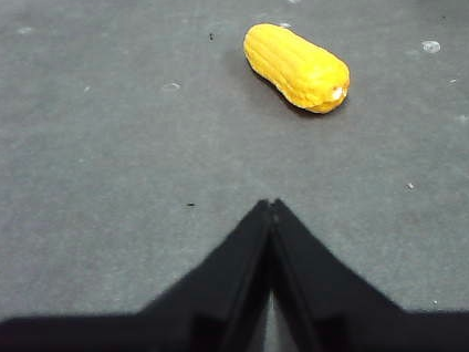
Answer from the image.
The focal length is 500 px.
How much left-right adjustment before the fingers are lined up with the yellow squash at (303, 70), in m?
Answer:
The lateral offset of the yellow squash at (303, 70) from the gripper fingertips is 0.02 metres to the right.
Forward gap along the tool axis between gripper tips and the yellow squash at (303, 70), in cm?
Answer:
Projected onto the approach axis, the distance from the fingertips to the yellow squash at (303, 70) comes to 24 centimetres.
